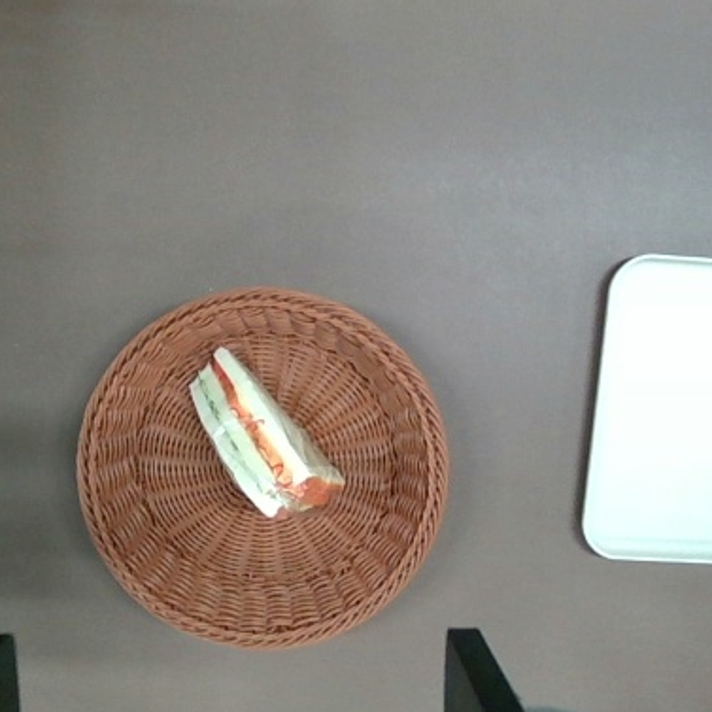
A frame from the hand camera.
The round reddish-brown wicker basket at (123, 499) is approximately 29.2 centimetres in width.
